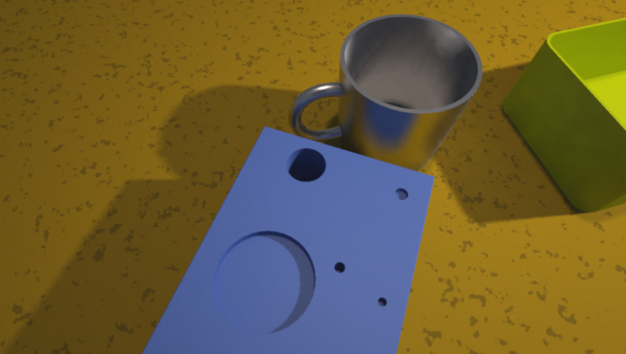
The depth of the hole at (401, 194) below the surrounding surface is 0.003m.
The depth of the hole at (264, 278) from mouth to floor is 0.005m.
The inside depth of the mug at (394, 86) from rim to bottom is 0.088m.
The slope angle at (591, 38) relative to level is 90°.
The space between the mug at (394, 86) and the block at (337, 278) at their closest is 0.022m.
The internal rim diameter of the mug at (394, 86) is 0.091m.
